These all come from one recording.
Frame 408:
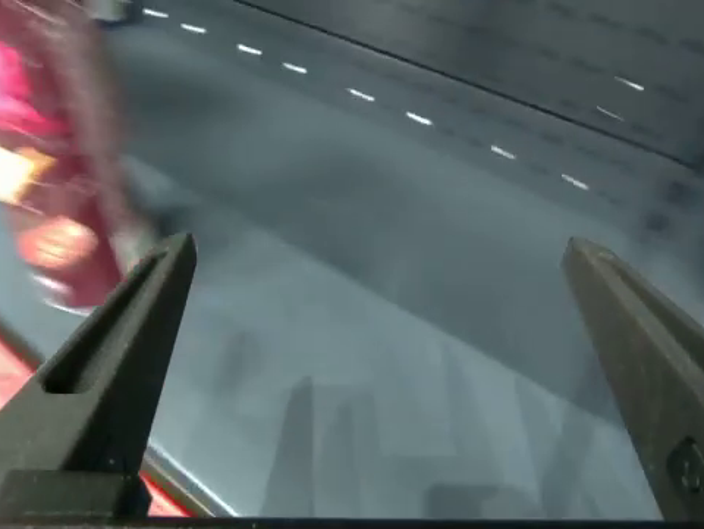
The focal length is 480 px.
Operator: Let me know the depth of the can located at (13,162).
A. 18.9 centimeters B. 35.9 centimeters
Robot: A
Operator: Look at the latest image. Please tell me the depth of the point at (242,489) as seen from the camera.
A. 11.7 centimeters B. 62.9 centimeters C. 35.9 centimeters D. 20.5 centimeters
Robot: D
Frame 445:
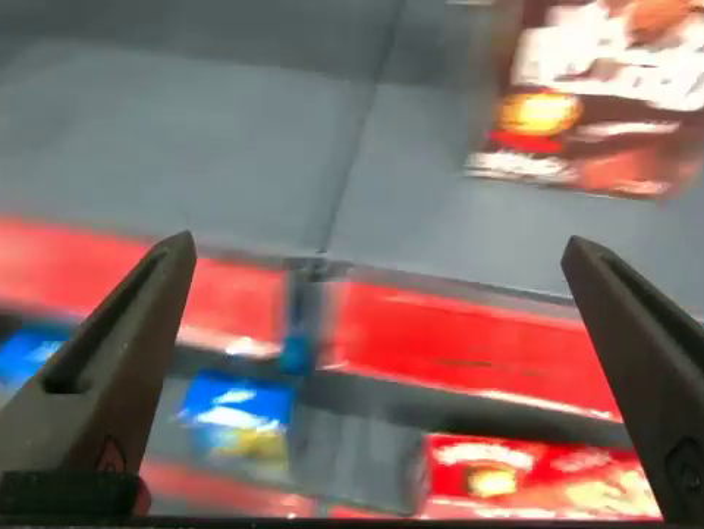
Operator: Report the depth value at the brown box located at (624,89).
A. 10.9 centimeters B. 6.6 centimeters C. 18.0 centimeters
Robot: C
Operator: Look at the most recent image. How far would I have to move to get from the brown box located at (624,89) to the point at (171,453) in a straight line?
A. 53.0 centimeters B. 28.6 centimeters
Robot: A
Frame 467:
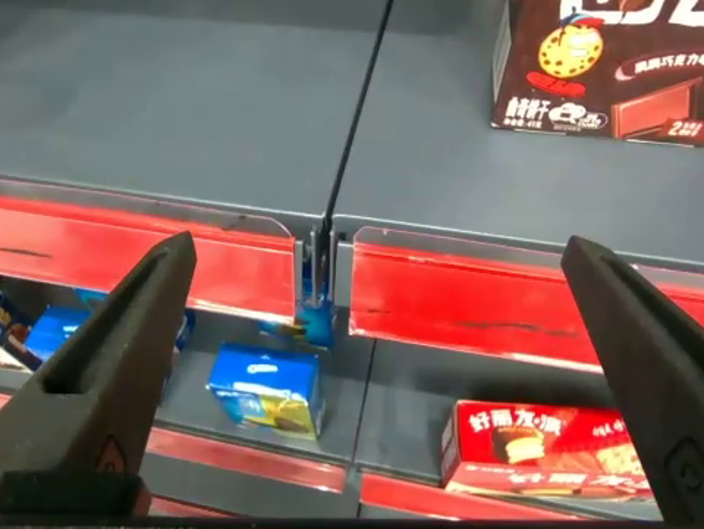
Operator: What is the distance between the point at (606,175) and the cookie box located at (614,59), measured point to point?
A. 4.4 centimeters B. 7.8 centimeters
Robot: A
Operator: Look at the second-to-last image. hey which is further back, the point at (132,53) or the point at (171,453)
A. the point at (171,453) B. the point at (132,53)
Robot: A
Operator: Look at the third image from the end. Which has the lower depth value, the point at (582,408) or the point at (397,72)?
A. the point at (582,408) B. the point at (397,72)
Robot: A
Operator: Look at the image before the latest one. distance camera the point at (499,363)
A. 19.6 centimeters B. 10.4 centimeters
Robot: A
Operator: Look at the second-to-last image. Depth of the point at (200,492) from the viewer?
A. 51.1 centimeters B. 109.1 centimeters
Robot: A
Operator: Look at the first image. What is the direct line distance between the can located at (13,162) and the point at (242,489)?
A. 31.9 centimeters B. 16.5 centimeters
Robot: B
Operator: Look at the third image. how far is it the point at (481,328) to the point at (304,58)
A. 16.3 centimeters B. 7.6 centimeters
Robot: A
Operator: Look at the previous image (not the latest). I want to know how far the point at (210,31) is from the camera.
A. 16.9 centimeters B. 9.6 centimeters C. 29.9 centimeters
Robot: C
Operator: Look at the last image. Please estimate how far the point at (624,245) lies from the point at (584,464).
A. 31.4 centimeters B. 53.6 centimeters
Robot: A
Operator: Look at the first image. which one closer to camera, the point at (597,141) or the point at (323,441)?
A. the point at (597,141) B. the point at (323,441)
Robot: B
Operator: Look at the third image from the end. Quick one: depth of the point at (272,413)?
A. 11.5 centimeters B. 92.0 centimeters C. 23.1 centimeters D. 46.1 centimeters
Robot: C
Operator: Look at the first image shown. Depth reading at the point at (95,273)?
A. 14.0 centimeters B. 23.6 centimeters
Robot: B
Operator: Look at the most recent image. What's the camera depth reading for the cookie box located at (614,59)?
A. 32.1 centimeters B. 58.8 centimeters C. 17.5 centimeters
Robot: C
